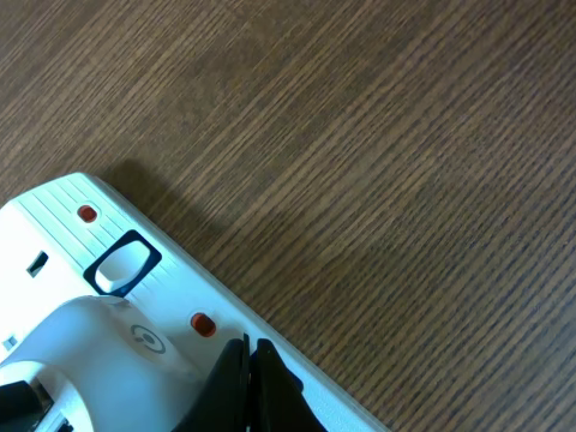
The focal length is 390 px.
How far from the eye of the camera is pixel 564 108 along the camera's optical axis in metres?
0.123

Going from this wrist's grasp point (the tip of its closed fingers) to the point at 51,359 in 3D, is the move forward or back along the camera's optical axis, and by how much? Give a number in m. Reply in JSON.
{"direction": "back", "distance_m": 0.022}

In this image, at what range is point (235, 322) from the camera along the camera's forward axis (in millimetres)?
109

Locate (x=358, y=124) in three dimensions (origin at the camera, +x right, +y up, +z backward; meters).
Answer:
(0.023, 0.031, -0.134)

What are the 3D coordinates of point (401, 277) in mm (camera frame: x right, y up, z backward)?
(34, -19, -121)

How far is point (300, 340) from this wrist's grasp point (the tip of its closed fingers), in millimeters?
31

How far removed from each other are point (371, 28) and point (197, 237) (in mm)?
97

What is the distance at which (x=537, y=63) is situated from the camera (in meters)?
0.128

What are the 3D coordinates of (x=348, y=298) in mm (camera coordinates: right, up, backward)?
(18, -25, -122)

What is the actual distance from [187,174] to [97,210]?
0.113 ft

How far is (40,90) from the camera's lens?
6.53 inches

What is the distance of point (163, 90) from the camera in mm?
153

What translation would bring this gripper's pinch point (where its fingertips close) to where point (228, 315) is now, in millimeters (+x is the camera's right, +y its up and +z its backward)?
(-7, 6, -15)

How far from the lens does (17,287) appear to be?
0.117 metres

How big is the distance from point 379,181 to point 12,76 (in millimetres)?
175

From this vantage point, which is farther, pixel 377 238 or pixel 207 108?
pixel 207 108

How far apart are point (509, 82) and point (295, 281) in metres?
0.092

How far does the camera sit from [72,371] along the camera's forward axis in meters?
0.071

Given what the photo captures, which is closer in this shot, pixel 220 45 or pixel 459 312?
pixel 459 312

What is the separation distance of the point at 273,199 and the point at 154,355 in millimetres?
68

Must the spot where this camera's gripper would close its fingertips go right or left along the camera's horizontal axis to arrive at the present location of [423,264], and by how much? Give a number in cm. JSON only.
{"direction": "right", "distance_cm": 5.0}

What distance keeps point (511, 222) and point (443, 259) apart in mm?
22

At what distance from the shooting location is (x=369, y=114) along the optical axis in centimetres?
13.4

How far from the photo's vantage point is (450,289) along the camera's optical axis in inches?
4.63

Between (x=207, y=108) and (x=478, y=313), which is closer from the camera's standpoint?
(x=478, y=313)
